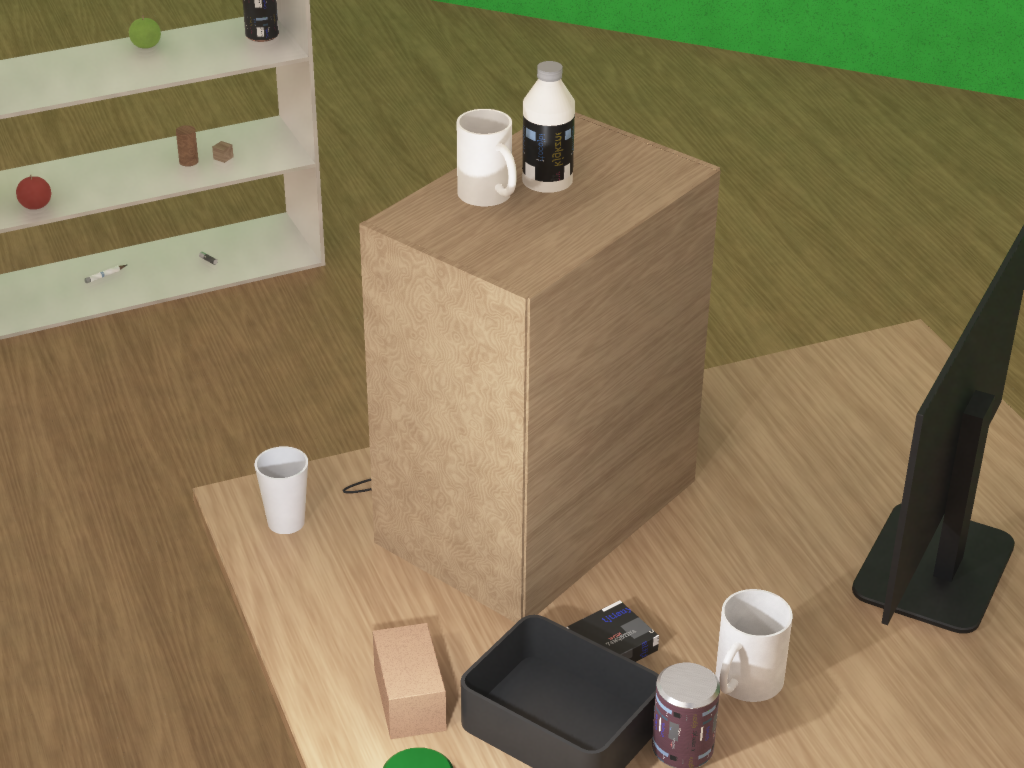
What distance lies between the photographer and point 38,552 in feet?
11.700

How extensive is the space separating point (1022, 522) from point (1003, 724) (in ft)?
1.297

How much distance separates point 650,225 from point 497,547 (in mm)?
450

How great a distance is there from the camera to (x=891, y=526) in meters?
2.566

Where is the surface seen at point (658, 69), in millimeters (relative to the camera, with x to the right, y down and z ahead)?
(408, -877, 5232)

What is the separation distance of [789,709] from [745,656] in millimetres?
96

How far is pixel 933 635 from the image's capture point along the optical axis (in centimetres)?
240.8

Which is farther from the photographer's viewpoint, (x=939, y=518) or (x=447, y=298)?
(x=939, y=518)

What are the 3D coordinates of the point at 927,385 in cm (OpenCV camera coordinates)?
(63.1, 0.2, 285.0)

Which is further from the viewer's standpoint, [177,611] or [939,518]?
[177,611]

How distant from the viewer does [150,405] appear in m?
3.947

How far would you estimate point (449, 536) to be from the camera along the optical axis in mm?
2427

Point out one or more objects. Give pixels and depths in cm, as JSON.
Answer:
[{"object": "cup", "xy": [283, 487], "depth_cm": 249.9}, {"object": "bottle", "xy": [548, 132], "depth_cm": 226.5}]

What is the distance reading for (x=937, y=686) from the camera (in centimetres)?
233.4

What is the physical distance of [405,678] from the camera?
2.243m

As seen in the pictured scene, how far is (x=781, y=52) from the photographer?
528.0 cm

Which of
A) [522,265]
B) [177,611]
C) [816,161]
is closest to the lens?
[522,265]

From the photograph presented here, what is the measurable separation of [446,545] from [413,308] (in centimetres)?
35.3
